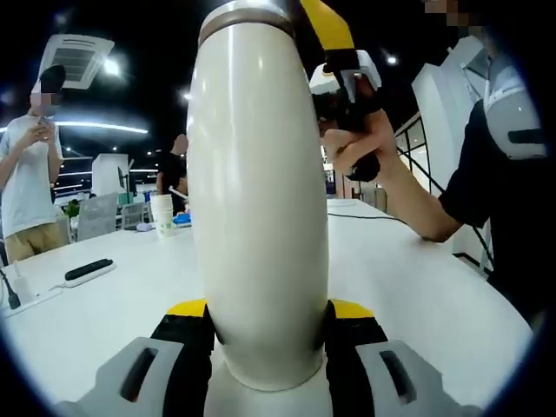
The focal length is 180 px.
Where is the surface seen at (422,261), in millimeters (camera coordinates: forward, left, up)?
(204, -203, -69)

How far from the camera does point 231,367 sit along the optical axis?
0.256 ft

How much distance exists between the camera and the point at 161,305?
14.7cm

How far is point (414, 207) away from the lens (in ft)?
0.770

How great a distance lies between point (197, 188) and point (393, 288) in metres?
0.201

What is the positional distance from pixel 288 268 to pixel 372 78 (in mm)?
155

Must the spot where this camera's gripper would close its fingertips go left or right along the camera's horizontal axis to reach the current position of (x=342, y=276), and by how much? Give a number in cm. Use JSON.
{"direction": "right", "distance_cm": 7.6}

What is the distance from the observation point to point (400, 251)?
0.841ft

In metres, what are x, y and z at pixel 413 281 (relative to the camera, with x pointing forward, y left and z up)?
(0.166, -0.153, -0.078)

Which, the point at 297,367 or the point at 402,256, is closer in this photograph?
the point at 297,367

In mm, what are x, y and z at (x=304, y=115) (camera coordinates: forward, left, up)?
(71, -9, 42)

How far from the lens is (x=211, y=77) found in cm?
6.2

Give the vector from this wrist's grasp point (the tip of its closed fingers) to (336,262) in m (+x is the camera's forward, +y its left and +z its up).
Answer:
(0.129, -0.081, -0.020)

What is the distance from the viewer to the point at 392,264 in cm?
21.9

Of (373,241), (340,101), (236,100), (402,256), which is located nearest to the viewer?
(236,100)

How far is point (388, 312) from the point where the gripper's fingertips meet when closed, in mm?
103

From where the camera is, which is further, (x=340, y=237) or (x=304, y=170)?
(x=340, y=237)

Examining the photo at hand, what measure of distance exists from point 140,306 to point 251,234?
18.5 cm

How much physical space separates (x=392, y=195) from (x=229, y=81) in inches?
10.24

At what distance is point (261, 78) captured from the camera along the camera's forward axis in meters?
0.062

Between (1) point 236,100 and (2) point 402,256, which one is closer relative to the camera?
(1) point 236,100

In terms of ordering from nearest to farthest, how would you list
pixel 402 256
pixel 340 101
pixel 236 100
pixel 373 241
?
pixel 236 100 < pixel 340 101 < pixel 402 256 < pixel 373 241

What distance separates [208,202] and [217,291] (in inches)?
1.50

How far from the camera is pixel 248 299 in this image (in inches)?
2.63

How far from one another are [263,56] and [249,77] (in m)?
0.016

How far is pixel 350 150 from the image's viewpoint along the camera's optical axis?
166 millimetres

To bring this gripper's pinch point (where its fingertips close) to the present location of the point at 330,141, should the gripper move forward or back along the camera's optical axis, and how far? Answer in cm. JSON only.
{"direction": "forward", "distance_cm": 4.7}
